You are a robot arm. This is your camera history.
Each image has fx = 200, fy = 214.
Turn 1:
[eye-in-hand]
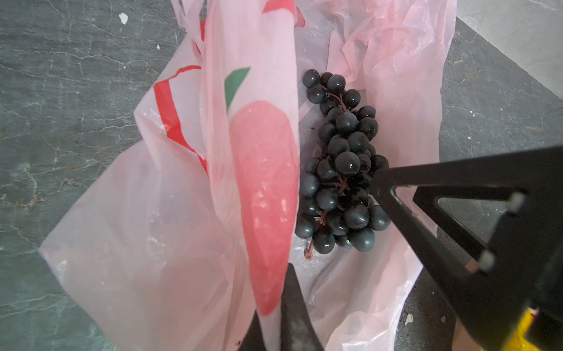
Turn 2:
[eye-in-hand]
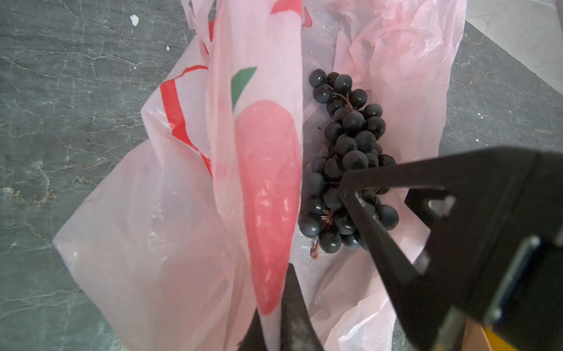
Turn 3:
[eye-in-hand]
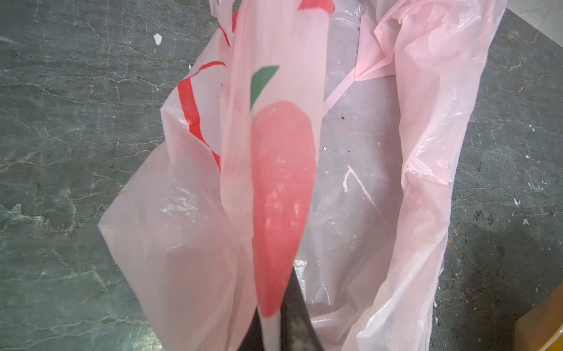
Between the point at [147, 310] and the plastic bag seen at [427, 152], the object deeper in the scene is the plastic bag seen at [427, 152].
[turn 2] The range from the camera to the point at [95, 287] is 123 millimetres.
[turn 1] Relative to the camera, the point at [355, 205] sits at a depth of 142 millimetres.
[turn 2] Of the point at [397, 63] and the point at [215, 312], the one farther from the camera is the point at [397, 63].
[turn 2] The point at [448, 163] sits 67 millimetres from the camera.
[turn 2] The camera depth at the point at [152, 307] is 130 millimetres.
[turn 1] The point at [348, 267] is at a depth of 187 millimetres.
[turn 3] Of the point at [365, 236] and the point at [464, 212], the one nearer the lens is the point at [365, 236].
